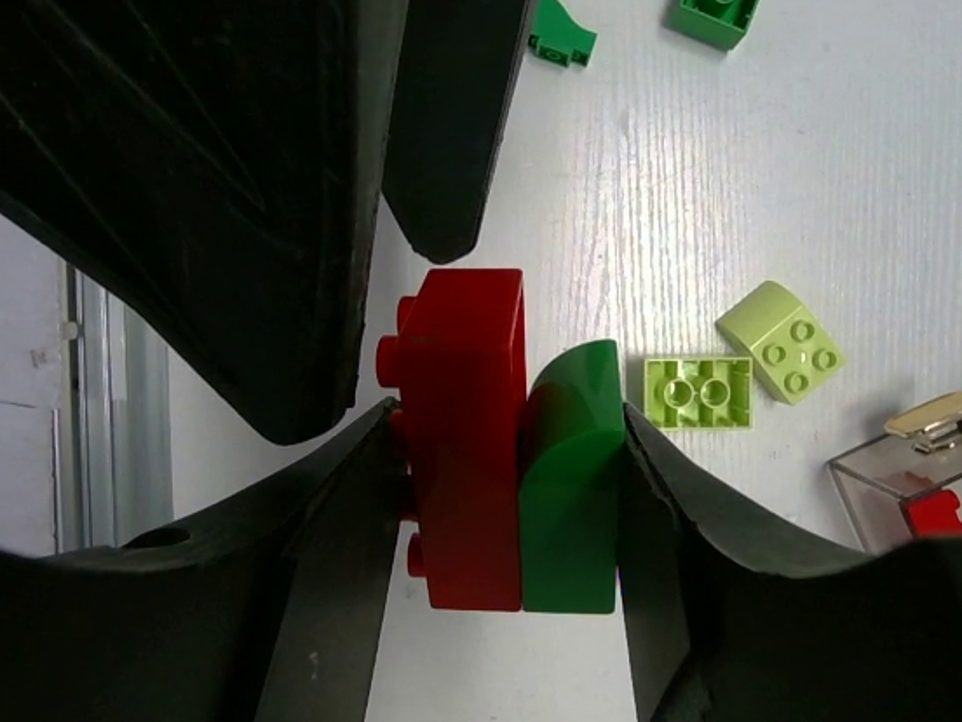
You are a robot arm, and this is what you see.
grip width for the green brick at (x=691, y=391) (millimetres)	30
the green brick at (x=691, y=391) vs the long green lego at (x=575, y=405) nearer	long green lego
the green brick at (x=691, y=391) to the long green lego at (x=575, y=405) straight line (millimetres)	180
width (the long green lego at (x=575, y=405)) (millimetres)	16
